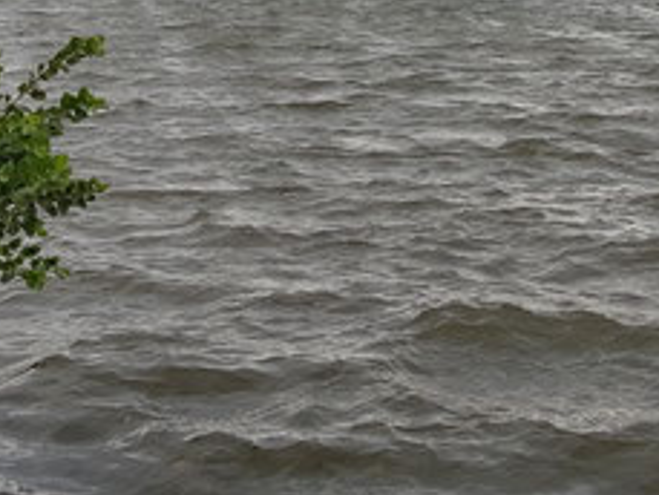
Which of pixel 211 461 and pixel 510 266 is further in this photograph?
pixel 510 266

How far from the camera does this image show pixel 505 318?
13794 mm

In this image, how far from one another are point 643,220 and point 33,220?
1153cm

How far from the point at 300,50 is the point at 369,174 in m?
19.7

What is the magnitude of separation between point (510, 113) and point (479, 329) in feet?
47.0

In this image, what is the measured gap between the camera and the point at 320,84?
3244 cm

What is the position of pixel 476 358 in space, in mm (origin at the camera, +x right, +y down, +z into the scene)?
(1263, 953, 12782)

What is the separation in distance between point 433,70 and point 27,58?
10044 mm

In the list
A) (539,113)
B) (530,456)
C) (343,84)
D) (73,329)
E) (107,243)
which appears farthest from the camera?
(343,84)

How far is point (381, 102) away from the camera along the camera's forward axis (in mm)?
29511

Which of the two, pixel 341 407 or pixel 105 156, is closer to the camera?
pixel 341 407

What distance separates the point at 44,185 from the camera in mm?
7471

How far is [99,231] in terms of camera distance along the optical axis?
18089 mm

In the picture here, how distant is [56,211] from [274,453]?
349 cm

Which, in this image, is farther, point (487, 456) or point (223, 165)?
point (223, 165)

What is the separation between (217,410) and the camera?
11.6 metres

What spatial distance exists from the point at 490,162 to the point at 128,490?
43.0 ft

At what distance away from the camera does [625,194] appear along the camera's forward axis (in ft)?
64.1

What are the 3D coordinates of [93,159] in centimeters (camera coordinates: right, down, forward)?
(-349, -133, 2302)

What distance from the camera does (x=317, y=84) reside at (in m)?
32.4

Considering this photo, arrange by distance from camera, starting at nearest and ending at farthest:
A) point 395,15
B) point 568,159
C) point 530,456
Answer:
point 530,456 < point 568,159 < point 395,15

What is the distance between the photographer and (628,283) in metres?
14.9

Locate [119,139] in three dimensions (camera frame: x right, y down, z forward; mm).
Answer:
(-3400, -1784, 25154)
